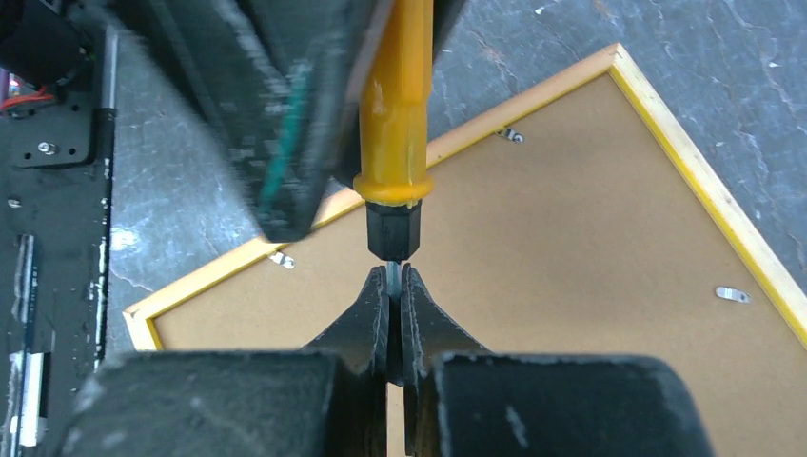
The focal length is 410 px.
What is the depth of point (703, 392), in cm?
28.3
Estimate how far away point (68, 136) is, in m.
0.35
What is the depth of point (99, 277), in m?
0.34
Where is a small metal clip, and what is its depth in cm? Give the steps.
Pixel: (724, 292)
Edge pixels: (715, 290), (750, 298)
Apparent size = √((750 - 715)² + (298 - 290)²) = 36 px
True size ≈ 2.4 cm
Depth = focal length · true size / apparent size = 410 · 2.4 / 36 = 27.3 cm
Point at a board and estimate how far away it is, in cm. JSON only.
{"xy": [576, 257], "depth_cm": 30.2}
